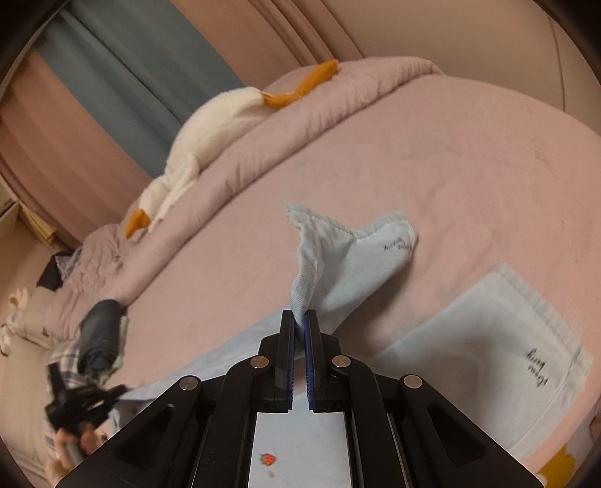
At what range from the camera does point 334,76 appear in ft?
1.83

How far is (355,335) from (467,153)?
0.30 meters

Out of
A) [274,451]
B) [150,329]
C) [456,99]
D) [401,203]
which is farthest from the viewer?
[150,329]

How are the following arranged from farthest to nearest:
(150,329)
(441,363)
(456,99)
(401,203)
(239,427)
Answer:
(150,329)
(456,99)
(401,203)
(441,363)
(239,427)

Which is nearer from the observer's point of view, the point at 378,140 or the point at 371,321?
the point at 371,321

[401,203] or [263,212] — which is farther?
[263,212]

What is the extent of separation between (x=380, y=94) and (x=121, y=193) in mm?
1528

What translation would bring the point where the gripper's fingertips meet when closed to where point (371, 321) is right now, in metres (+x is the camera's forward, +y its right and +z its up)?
(0.090, 0.071, -0.028)

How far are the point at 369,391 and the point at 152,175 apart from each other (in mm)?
1550

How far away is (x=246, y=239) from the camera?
431mm

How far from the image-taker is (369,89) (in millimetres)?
470

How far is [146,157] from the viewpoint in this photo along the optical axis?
3.550 feet

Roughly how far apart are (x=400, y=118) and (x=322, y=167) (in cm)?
20.3

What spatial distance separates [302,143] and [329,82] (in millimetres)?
261

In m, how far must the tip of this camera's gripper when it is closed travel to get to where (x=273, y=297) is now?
0.19

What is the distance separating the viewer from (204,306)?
390 mm

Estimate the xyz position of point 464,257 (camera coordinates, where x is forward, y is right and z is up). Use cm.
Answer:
(19.4, 16.9, 0.0)

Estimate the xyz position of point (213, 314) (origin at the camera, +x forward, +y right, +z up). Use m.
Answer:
(0.363, -0.144, -0.096)

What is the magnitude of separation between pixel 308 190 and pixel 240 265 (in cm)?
18.1

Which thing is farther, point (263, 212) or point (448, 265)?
point (263, 212)

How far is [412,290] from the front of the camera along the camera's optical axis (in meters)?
0.21

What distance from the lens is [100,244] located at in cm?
97.8

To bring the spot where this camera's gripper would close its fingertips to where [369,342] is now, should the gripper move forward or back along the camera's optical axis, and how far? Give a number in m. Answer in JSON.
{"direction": "forward", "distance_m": 0.080}

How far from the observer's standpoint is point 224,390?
0.213ft

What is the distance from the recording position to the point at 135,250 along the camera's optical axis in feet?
2.31

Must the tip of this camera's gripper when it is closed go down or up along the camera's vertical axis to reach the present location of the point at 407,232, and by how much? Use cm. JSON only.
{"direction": "up", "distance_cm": 6.4}

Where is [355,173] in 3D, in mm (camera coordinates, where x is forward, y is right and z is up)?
(361, 93, 138)
